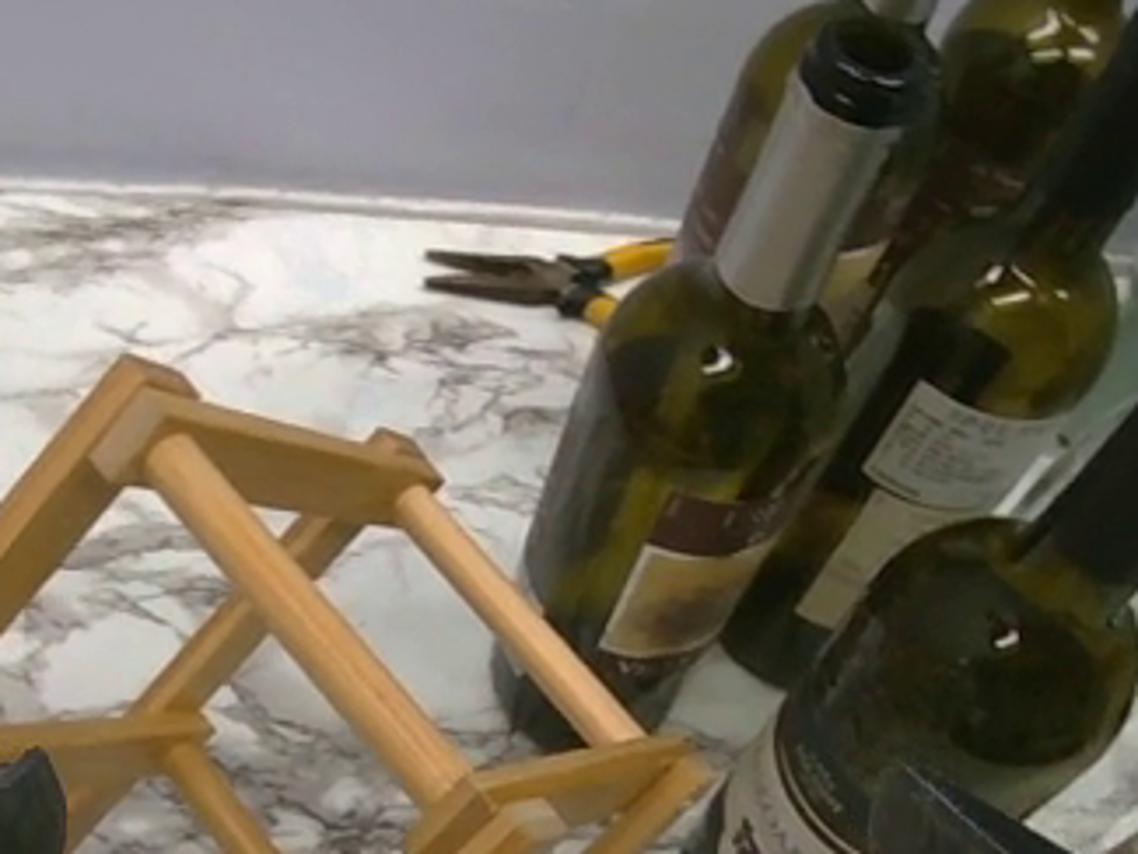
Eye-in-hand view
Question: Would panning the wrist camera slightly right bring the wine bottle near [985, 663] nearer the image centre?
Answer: yes

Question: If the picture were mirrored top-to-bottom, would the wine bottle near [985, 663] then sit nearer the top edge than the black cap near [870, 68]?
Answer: yes

